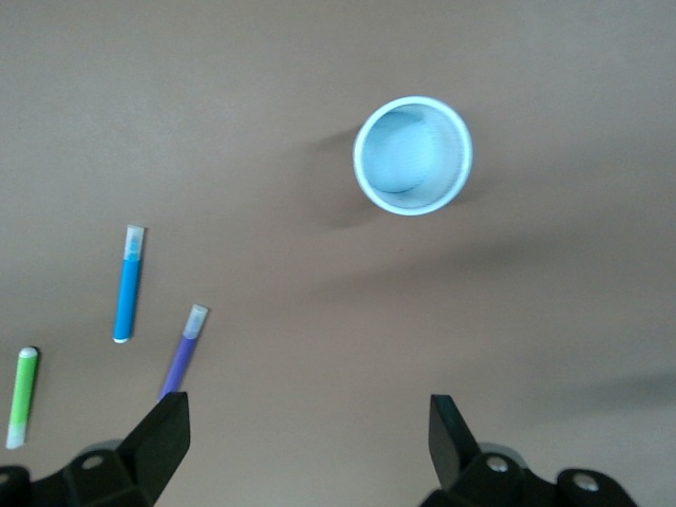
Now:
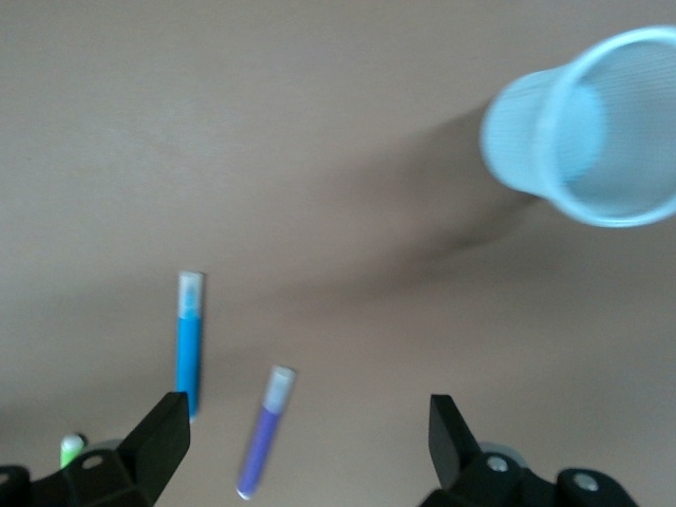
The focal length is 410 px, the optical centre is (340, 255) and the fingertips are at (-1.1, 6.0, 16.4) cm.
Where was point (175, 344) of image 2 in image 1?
[118, 280]
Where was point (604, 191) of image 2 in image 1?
[418, 195]
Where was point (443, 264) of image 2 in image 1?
[321, 238]
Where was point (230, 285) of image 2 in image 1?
[165, 238]
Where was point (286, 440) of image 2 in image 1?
[199, 363]
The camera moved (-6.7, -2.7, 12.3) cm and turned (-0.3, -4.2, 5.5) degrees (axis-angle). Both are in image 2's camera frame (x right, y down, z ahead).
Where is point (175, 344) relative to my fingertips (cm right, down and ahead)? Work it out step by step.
Match in image 1: (118, 280)
Lens distortion: small
Without the rotation = (118, 280) rotated by (0.3, 4.2, -5.5) degrees = (159, 296)
Disparity in y = 296 - 344 = -48 px
Pixels from centre = 296 - 255 = 41 px
Depth = (focal length * move down - pixels from centre * move ahead) / disparity = (410 * (-2.7) - 41 * 12.3) / (-48) = (-1107 - 504.3) / (-48) = -1611.3 / (-48) = 33.6 cm
Right of the camera ≈ -13.6 cm
Down from the camera ≈ 7.4 cm
Offset = (right, down, depth) - fingertips = (-13.6, 7.4, 33.6) - (-1.1, 6.0, 16.4) = (-12.5, 1.4, 17.2) cm
Would the fingertips close on that exact spot? no
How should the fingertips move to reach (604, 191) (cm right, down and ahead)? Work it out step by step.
Match in image 1: (418, 195)
Lens distortion: small
Without the rotation = (418, 195) rotated by (0.3, 4.2, -5.5) degrees = (443, 183)
Disparity in x = 443 - 604 = -161 px
Pixels from centre = 443 - 340 = 103 px
Depth = (focal length * move right - pixels from centre * move ahead) / disparity = (410 * (-6.7) - 103 * 12.3) / (-161) = (-2747 - 1266.9) / (-161) = -4013.9 / (-161) = 24.9 cm
Right of the camera ≈ 16.2 cm
Down from the camera ≈ -3.9 cm
Offset = (right, down, depth) - fingertips = (16.2, -3.9, 24.9) - (-1.1, 6.0, 16.4) = (17.3, -9.9, 8.5) cm
Would the fingertips close on that exact spot? no
